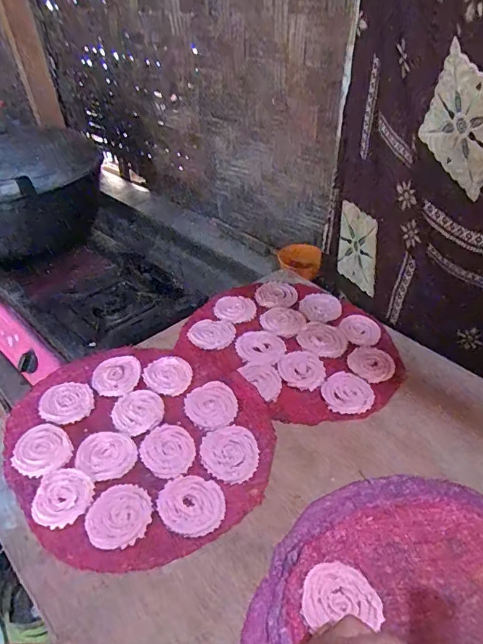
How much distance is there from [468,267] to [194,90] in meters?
0.87

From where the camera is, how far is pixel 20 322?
0.98 meters

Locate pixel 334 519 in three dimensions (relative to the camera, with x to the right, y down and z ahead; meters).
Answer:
(0.108, 0.229, 0.526)

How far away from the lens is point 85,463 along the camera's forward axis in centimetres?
57.7

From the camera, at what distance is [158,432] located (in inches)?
24.14

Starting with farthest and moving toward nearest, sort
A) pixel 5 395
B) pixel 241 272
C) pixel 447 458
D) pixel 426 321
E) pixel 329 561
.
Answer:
pixel 241 272 > pixel 5 395 > pixel 426 321 > pixel 447 458 > pixel 329 561

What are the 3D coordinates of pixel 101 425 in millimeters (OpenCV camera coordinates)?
(-192, 141, 621)

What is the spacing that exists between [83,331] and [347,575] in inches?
29.05

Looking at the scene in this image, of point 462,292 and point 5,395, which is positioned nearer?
point 462,292

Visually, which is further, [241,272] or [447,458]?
[241,272]

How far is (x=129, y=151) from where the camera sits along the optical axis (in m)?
1.55

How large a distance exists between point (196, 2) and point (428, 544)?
43.79 inches

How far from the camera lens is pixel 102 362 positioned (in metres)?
0.70

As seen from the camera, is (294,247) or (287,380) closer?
(287,380)

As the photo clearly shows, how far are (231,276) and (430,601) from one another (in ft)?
2.88

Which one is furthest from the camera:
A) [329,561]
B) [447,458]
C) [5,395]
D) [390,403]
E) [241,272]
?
[241,272]

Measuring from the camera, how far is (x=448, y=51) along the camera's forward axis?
22.52 inches

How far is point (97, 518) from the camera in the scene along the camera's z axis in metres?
0.53

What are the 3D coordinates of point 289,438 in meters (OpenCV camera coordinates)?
(0.067, 0.160, 0.624)

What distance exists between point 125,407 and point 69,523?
0.17m

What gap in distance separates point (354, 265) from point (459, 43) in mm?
367

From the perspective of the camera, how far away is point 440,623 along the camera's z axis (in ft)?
1.47

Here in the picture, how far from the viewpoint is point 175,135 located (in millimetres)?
1353
